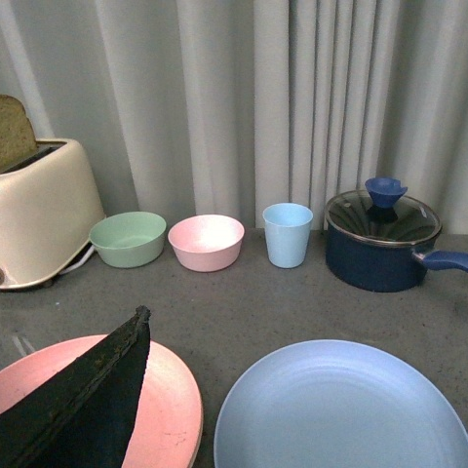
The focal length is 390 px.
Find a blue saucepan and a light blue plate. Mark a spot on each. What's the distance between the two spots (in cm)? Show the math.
Blue saucepan: at (382, 231), depth ~ 53.3 cm
Light blue plate: at (324, 404), depth ~ 39.2 cm
Offset in the image plane ~ 20.3 cm
Depth offset = 53.3 - 39.2 = 14.1 cm
Total distance = sqrt(offset in the image plane**2 + depth offset**2) = sqrt(20.3**2 + 14.1**2) = 24.7 cm
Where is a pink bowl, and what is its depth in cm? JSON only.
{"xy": [207, 241], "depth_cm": 65.6}
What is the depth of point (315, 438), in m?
0.360
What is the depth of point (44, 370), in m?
0.398
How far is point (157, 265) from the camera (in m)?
0.608
